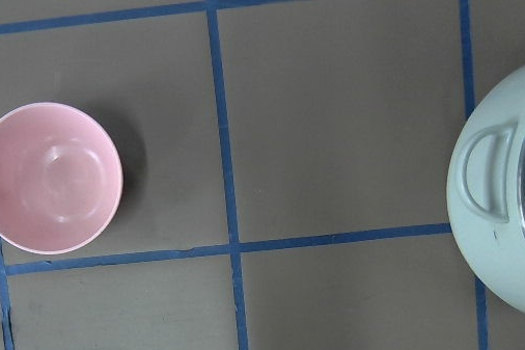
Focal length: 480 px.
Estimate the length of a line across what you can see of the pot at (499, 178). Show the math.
True size ≈ 18.5 cm
Edges: (499, 83), (499, 296)
Size in the image = 296 - 83 = 213 px
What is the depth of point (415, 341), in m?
0.485
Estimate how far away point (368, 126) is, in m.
0.473
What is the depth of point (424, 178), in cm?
47.4
